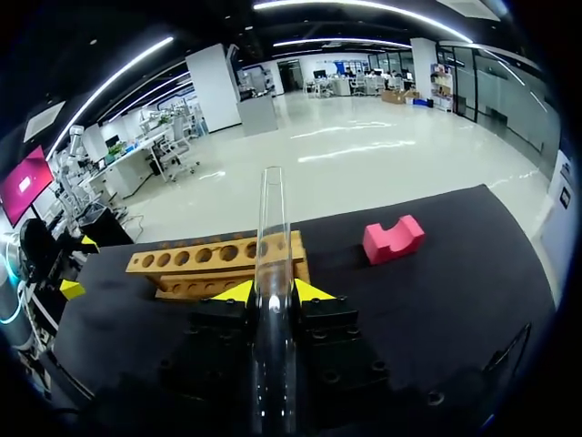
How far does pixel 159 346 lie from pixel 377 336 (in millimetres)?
281

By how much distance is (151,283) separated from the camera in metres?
0.272

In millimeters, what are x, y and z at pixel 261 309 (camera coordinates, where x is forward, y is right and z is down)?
(88, -9, 50)

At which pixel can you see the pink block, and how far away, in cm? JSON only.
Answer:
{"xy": [393, 238], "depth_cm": 22.7}

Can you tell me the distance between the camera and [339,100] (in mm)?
4695

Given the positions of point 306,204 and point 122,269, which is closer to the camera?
point 122,269

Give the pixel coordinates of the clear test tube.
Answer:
(274, 237)

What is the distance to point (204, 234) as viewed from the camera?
5.222ft

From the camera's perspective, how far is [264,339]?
0.078 metres

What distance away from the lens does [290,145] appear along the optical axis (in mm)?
2769

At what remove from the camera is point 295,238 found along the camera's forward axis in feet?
0.614

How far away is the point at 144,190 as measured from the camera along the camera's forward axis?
279.6 centimetres

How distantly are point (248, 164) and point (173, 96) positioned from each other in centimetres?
459.5

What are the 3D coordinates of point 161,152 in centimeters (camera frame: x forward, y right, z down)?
(277.2, -203.6, -103.0)

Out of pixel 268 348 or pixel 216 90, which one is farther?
pixel 216 90

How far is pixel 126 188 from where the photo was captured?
2.706 metres

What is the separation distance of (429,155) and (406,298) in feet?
8.987

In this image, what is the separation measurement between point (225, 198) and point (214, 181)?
51.8 centimetres
